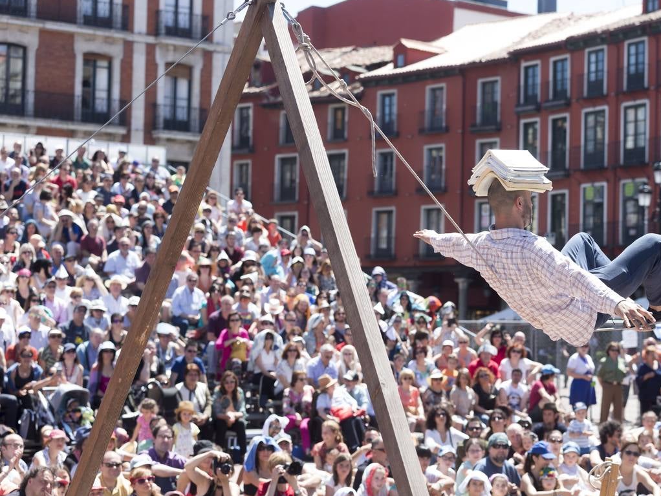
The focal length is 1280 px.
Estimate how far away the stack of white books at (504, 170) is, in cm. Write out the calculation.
Edge pixels: (472, 173), (548, 169)
True size ~ 34.7 cm
Size in the image = sqrt((548 - 472)**2 + (173 - 169)**2) = 76 px
Depth = focal length * true size / size in the image = 1280 * 34.7 / 76 = 584.4 cm
